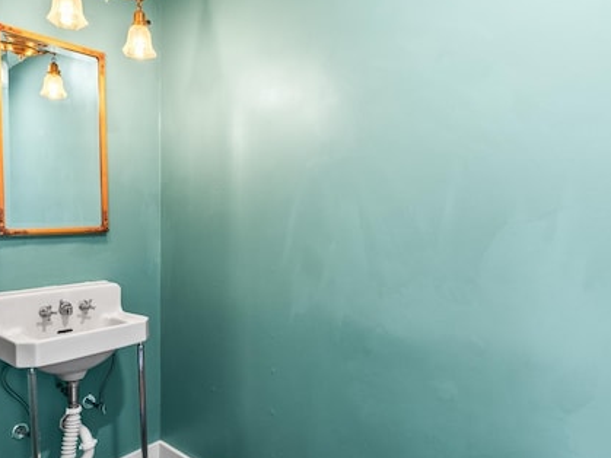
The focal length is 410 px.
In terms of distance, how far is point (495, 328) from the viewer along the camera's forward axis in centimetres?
124

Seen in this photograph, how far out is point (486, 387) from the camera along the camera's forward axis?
1.26 meters

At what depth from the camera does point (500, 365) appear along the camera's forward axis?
1240 mm

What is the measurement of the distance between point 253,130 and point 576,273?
1.20m

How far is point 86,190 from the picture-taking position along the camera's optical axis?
5.86 ft

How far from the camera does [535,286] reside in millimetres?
1191

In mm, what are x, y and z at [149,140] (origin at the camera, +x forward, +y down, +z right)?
(2028, -449, -802)

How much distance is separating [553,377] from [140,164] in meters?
1.84

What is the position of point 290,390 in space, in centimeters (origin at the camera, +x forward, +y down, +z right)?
(164, 63, -7)

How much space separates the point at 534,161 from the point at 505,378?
60cm

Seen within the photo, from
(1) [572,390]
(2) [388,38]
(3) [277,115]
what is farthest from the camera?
(3) [277,115]

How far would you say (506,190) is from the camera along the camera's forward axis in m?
1.22

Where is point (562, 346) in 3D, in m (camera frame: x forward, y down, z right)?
(1.16, 0.30, 0.66)

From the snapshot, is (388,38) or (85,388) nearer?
(388,38)

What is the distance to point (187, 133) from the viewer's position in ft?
6.40

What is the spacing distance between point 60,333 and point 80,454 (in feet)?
1.90

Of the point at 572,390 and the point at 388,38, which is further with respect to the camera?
the point at 388,38

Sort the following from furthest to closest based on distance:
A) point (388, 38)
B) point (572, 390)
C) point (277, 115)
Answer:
point (277, 115) → point (388, 38) → point (572, 390)

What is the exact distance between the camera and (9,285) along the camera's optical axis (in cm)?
156

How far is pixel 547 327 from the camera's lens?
3.87ft

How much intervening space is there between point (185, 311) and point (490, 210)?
1.41 meters

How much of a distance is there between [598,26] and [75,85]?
6.07 ft
